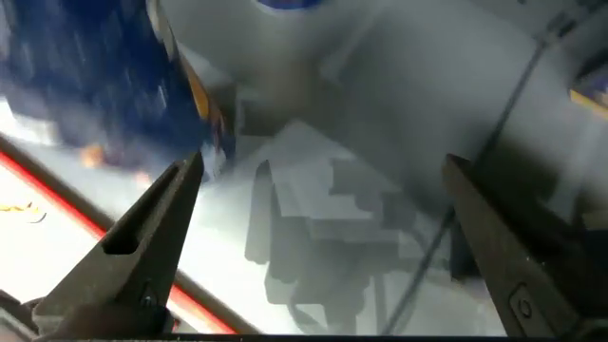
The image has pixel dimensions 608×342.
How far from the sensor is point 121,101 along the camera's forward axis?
9.5 centimetres

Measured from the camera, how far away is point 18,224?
19.2 centimetres

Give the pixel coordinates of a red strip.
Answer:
(57, 199)

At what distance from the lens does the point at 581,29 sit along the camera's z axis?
241 mm

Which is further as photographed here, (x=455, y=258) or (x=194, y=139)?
(x=455, y=258)

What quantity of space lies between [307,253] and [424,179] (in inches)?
3.75

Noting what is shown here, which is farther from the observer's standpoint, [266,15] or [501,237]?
[266,15]

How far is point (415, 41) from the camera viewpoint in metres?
0.244

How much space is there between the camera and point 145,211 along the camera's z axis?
88 mm

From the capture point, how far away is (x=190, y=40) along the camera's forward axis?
233 millimetres

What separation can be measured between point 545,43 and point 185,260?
315 millimetres

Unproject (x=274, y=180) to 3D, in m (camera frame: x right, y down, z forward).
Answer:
(-0.019, 0.006, 0.208)

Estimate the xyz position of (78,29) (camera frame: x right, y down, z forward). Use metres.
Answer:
(-0.050, -0.031, 0.068)

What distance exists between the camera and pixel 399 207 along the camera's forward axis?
20.8 cm

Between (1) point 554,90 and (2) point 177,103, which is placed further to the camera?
(1) point 554,90

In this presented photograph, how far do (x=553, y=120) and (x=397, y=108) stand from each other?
121 mm

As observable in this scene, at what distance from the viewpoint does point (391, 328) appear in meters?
0.189

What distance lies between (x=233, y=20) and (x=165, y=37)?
0.551 feet
